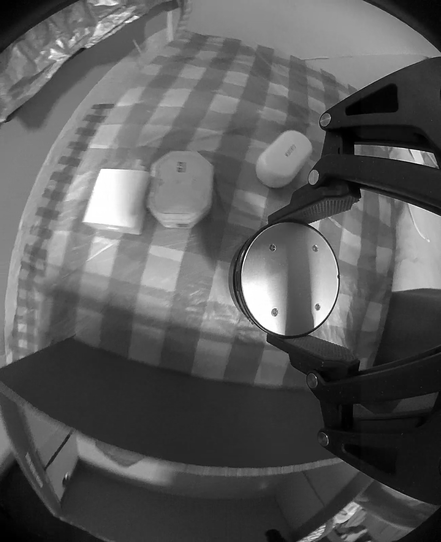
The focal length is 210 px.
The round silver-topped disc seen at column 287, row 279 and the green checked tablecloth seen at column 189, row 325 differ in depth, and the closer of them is the round silver-topped disc.
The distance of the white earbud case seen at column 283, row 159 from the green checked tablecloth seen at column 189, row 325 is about 17.4 cm.
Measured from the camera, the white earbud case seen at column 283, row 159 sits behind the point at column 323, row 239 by 6.1 cm.
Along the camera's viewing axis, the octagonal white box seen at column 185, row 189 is 15.1 cm out.
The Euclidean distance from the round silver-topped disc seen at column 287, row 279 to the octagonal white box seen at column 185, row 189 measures 10.5 cm.
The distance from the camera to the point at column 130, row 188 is 14.6 cm.
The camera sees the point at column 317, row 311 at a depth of 10.7 cm.
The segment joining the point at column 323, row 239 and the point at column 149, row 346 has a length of 15.5 cm.
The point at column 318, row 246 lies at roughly 10.7 cm from the camera.
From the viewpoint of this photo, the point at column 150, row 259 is 16.7 cm away.
